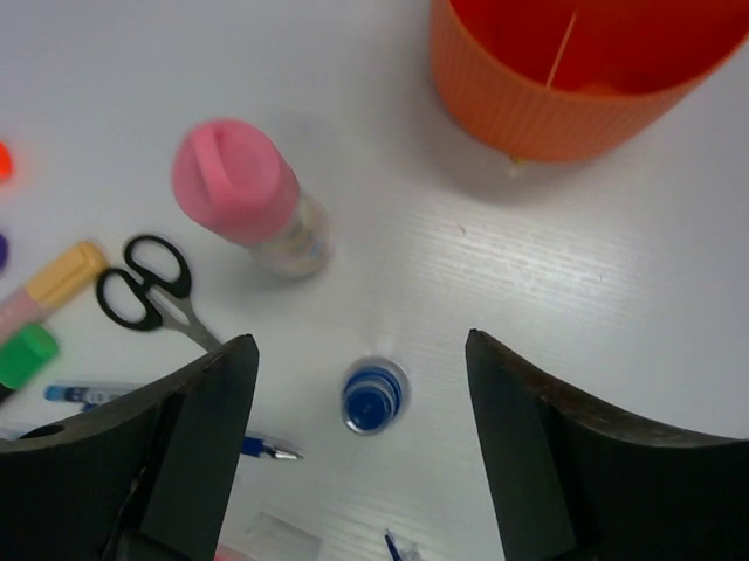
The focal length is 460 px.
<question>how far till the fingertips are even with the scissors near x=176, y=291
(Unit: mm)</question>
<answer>100</answer>
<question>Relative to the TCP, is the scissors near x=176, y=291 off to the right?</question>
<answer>no</answer>
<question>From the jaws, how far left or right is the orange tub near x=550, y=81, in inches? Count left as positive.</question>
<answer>-3.2</answer>
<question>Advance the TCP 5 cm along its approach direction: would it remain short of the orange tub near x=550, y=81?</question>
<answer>yes</answer>
